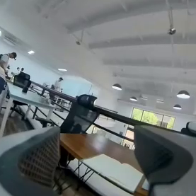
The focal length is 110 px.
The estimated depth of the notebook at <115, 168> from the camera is 0.6 m.
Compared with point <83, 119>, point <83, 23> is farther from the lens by 1.9 m.
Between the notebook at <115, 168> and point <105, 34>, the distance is 4.2 m.
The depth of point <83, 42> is 4.6 m.
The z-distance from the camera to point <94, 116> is 1.3 m.
